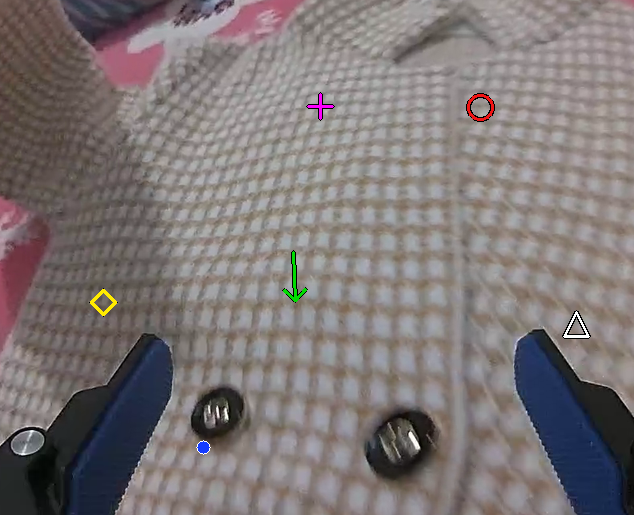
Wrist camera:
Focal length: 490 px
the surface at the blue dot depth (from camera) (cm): 18.2
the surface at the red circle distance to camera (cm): 23.9
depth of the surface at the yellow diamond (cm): 24.8
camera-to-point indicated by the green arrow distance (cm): 20.3
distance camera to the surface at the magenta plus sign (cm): 28.0
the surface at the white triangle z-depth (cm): 16.1
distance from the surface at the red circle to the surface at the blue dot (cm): 20.7
